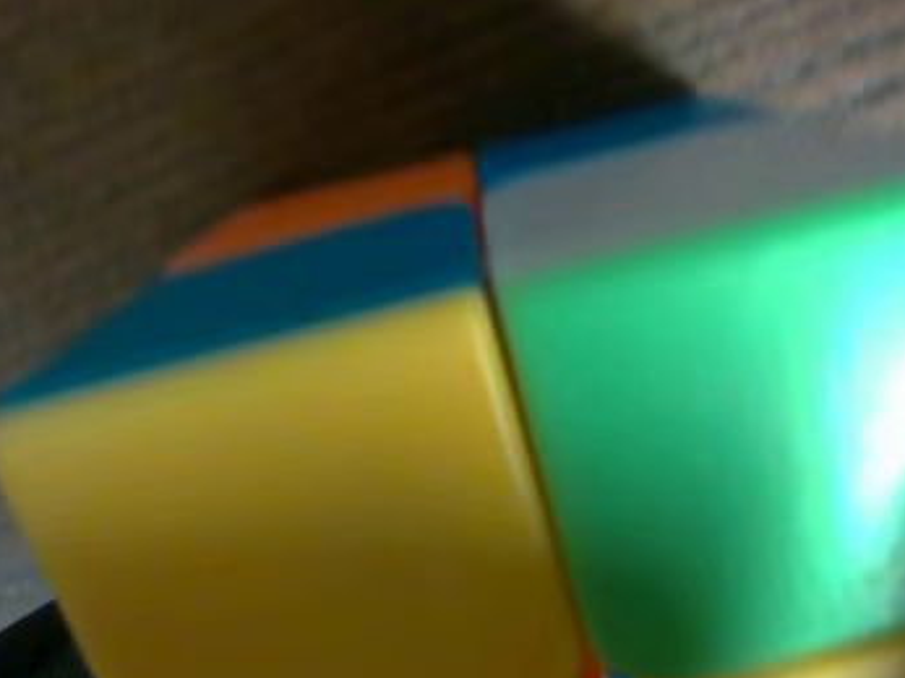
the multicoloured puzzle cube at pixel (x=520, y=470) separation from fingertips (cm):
6.0
